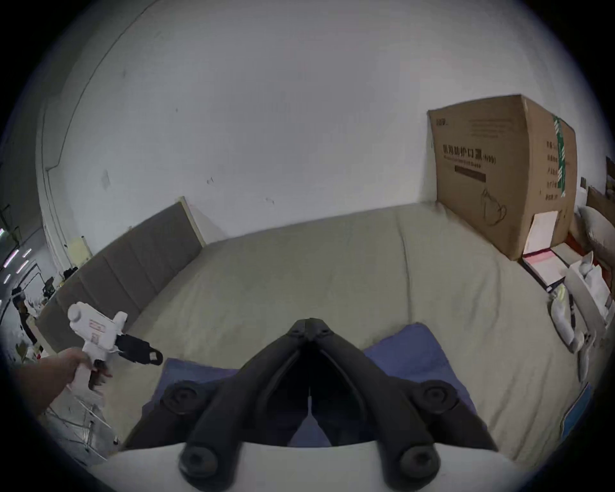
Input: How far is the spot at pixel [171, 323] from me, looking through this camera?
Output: 48.9 centimetres
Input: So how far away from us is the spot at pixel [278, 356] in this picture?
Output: 7.3 centimetres
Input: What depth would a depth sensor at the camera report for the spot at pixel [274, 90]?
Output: 66.9 centimetres
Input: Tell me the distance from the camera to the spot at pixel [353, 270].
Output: 52.6 centimetres
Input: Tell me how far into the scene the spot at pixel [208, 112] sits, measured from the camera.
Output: 73.6 centimetres
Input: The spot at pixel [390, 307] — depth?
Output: 37.0 centimetres
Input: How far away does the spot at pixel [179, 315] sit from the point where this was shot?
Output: 52.6 centimetres
